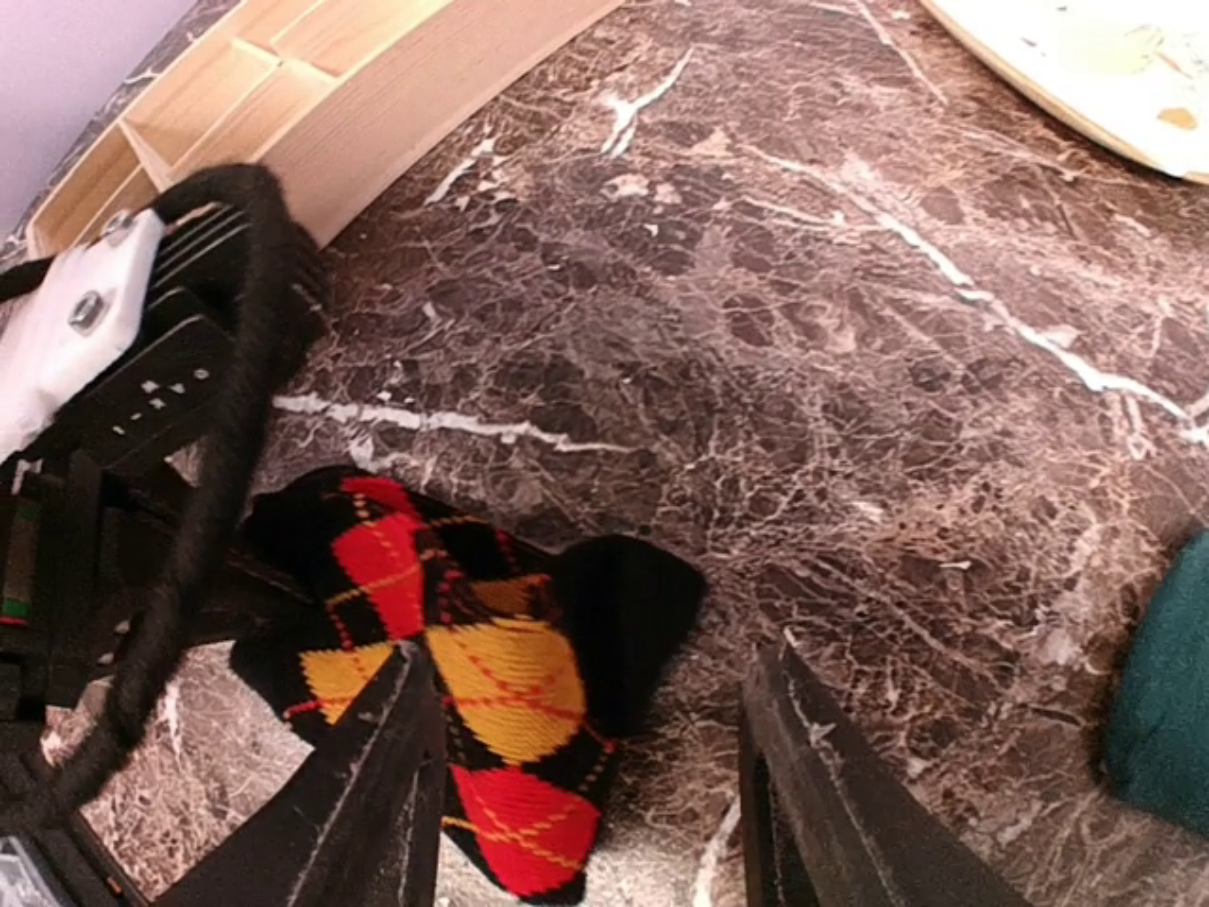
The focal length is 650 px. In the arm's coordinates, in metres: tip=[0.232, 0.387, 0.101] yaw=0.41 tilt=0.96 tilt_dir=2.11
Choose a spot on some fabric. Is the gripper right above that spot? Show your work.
Fabric: at (552, 650)
Where the gripper would land: (657, 682)
Error right in the image ~ -0.019 m
Error up in the image ~ 0.007 m
Image right, in the arm's axes = (cos(yaw), sin(yaw)) = (cos(0.41), sin(0.41)) = (0.917, 0.399)
Image up, in the arm's axes = (-sin(yaw), cos(yaw)) = (-0.399, 0.917)
Move = error right * image right + error up * image up = -0.019 * (0.917, 0.399) + 0.007 * (-0.399, 0.917) = (-0.020, -0.001) m
Goal = tip + move = (0.232, 0.387) + (-0.020, -0.001) = (0.212, 0.386) m
Distance to move = sqrt((-0.020)**2 + (-0.001)**2) = 0.02002 m
Lined up (within 0.02 m)? 0.02002 >= 0.02, so no
